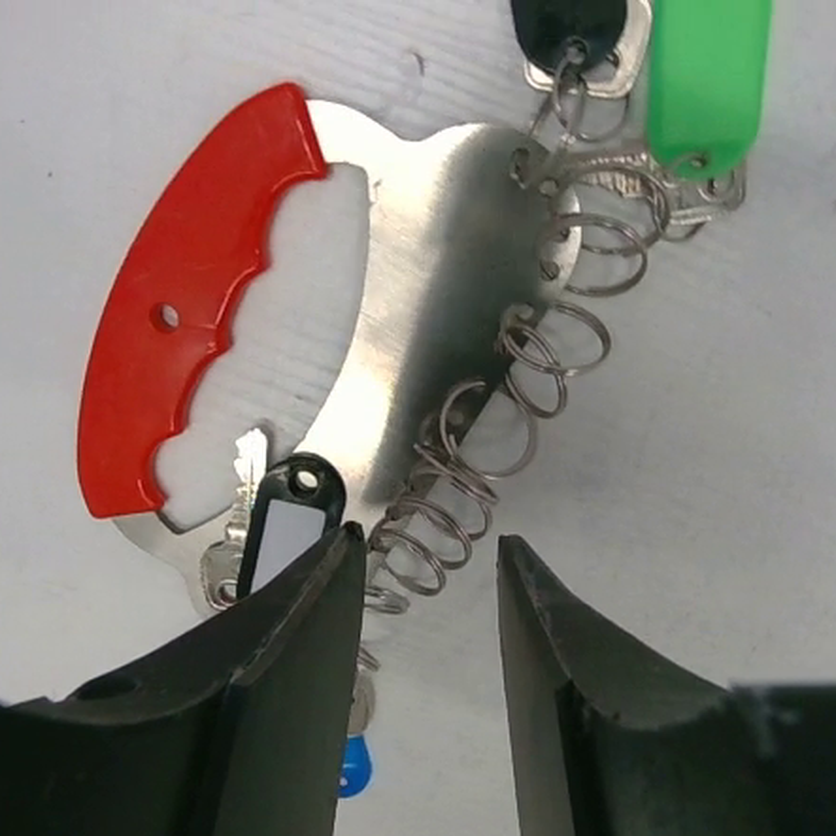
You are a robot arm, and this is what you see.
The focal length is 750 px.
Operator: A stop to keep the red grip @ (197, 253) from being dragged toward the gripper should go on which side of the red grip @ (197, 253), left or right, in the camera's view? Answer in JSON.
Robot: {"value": "right"}
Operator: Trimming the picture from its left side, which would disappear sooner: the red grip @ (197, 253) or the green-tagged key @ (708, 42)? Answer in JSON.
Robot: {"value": "the red grip"}
